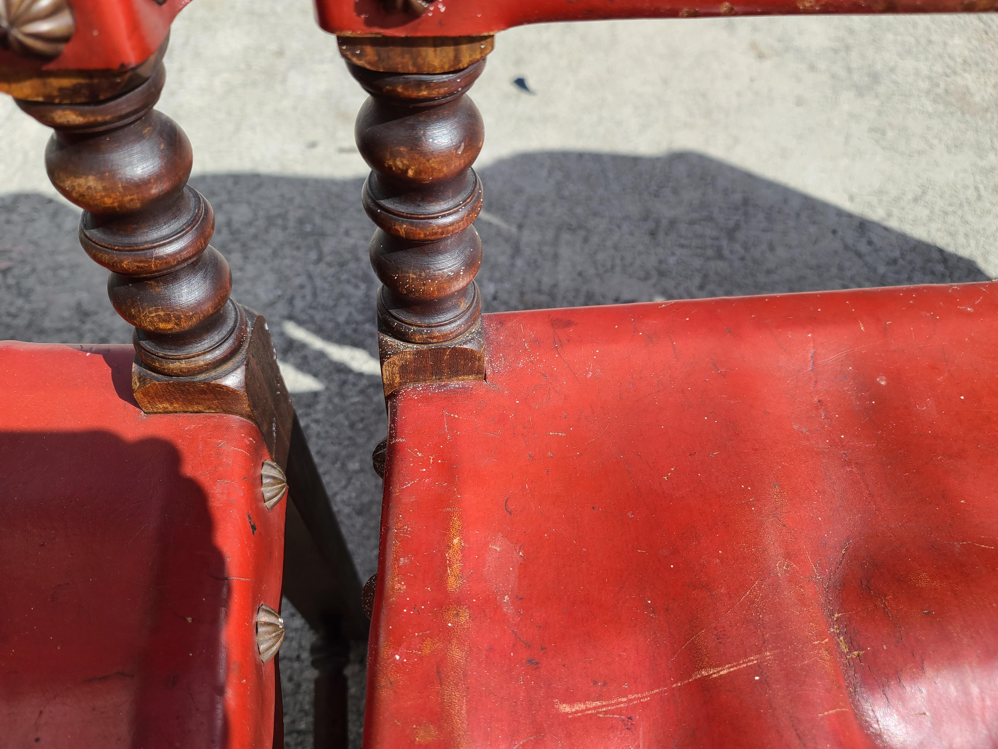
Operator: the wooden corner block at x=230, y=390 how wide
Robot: 0.040 m
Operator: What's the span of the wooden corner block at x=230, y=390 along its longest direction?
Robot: 0.060 m
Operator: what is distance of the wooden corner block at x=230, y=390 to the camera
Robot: 0.412 m
